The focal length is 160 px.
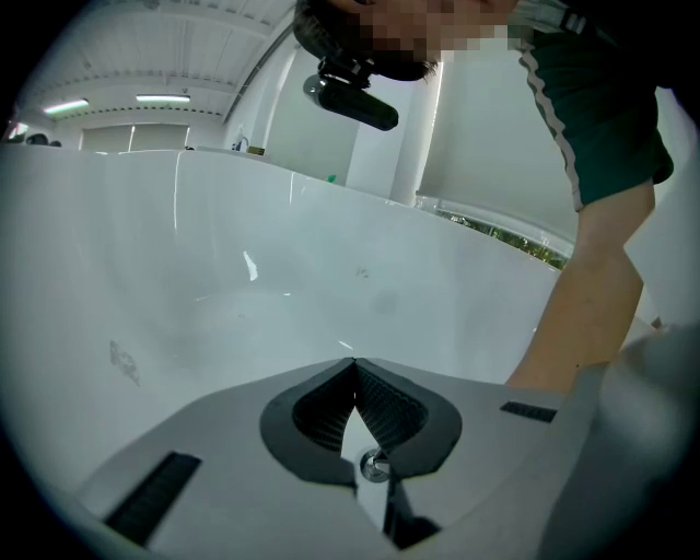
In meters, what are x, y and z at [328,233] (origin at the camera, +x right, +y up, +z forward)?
(-0.067, 0.147, 0.508)

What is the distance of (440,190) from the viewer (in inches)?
20.82

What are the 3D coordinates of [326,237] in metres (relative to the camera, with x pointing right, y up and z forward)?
(-0.075, 0.135, 0.515)

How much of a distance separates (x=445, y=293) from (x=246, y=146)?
5.461ft

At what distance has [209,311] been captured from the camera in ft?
1.44

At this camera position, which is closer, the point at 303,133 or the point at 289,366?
the point at 289,366

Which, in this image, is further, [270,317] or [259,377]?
[270,317]

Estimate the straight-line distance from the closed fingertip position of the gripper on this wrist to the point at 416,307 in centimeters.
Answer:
32.1

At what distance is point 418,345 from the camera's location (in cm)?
38.5

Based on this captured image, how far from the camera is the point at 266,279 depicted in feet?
2.06

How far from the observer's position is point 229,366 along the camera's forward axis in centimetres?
32.5

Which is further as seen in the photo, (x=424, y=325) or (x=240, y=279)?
(x=240, y=279)

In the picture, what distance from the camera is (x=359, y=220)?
0.45 metres

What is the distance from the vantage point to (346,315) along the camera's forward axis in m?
0.49

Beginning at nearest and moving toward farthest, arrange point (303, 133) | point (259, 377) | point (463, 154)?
1. point (259, 377)
2. point (463, 154)
3. point (303, 133)

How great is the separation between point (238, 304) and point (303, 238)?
1.081 ft

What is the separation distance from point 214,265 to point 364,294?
559 mm

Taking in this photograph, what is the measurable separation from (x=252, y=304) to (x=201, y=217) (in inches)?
16.10

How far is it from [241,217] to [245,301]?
1.092ft

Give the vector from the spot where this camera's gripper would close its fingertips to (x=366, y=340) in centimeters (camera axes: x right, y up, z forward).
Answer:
(4.0, -11.8, 33.6)

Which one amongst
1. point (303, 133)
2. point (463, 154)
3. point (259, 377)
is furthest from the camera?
point (303, 133)

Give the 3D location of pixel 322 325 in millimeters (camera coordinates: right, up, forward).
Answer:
(-89, -145, 512)

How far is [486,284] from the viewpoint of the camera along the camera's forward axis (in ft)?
0.99

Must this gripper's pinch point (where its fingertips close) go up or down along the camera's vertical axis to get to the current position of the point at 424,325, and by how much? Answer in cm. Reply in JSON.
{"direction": "down", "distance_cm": 5.9}

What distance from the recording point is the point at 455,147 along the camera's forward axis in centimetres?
45.5

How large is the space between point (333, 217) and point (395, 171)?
27.2 centimetres

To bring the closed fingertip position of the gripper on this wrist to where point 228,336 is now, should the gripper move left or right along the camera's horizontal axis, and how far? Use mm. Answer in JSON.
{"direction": "left", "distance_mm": 358}
